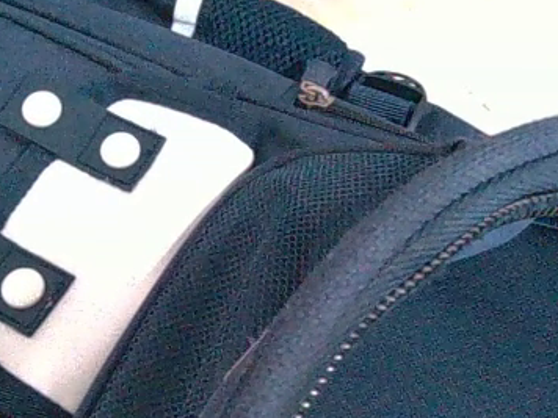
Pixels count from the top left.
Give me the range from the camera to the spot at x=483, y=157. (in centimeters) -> 7.2 cm.
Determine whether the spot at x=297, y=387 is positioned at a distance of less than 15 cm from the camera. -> Yep.
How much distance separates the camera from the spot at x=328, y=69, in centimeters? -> 26.0 cm.
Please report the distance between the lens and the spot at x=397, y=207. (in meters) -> 0.069 m.
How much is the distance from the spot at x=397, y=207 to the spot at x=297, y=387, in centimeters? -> 2.2 cm.
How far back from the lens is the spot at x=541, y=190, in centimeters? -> 7.6 cm.
